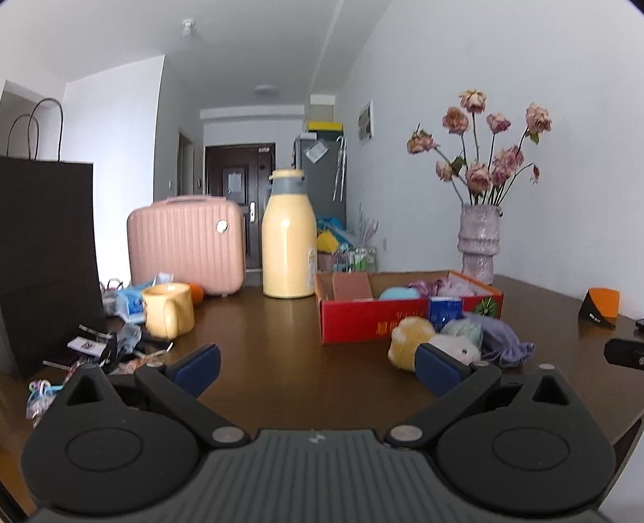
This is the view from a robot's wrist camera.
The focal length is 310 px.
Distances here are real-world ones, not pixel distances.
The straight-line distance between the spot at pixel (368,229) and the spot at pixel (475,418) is two hundred fifty-nine centimetres.
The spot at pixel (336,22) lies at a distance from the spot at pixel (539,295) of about two hundred forty-seven centimetres.
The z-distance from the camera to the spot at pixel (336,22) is one hundred ninety-four centimetres.
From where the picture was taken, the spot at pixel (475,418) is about six centimetres away.
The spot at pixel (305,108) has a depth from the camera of four hundred seventeen centimetres.
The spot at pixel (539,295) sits sixty-seven centimetres from the camera.
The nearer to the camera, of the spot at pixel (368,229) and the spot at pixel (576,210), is the spot at pixel (576,210).
